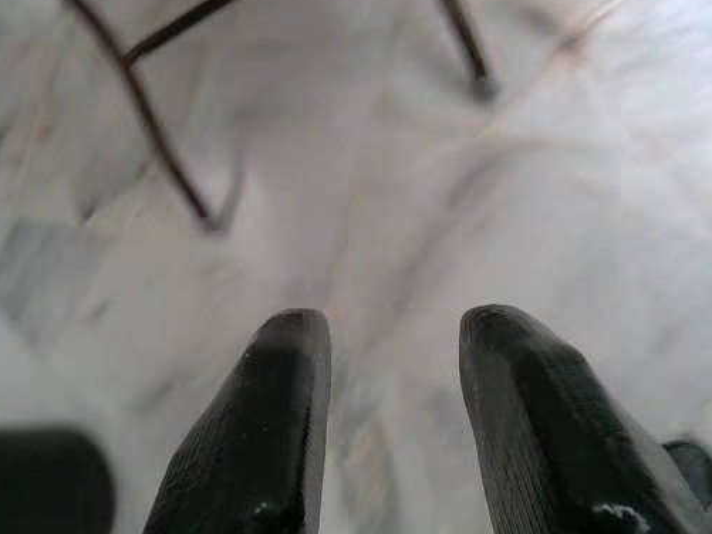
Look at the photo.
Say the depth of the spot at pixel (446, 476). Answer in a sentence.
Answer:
Measured from the camera, the spot at pixel (446, 476) is 673 mm away.
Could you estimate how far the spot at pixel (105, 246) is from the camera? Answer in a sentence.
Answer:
The distance between the lens and the spot at pixel (105, 246) is 913 mm.
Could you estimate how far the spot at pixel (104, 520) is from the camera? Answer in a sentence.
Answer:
Relative to the camera, the spot at pixel (104, 520) sits at a depth of 854 mm.
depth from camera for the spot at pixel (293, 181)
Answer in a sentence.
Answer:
The estimated depth of the spot at pixel (293, 181) from the camera is 833 mm.
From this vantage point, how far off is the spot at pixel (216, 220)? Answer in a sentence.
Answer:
The spot at pixel (216, 220) appears at a camera distance of 857 mm.
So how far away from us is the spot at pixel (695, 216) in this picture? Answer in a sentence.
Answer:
In camera coordinates, the spot at pixel (695, 216) has a depth of 620 mm.
